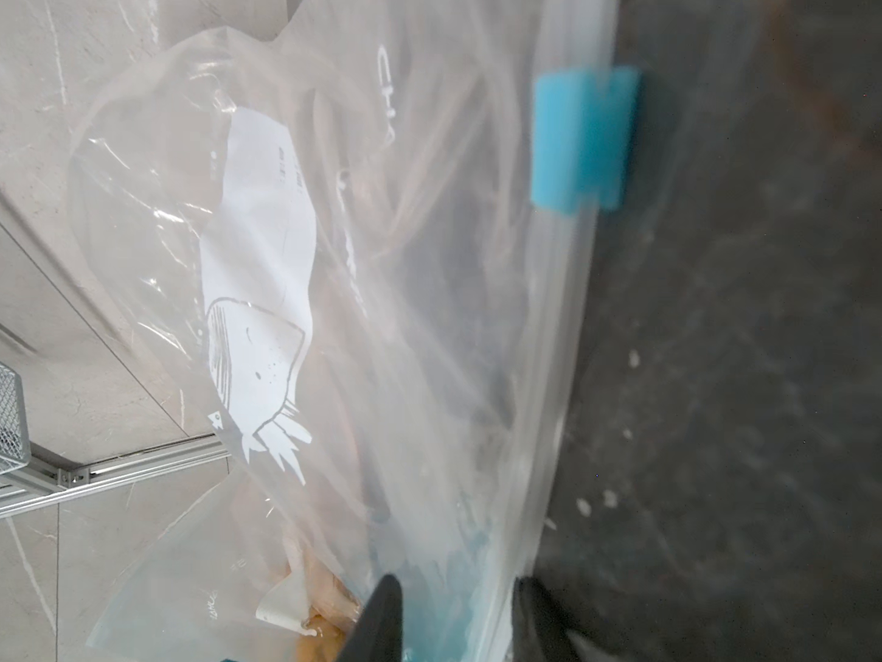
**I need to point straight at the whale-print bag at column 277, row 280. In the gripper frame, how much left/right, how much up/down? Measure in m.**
0.077 metres left, then 0.040 metres up

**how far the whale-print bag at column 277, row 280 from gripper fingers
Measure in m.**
0.134 metres

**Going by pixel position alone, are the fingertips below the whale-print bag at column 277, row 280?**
yes

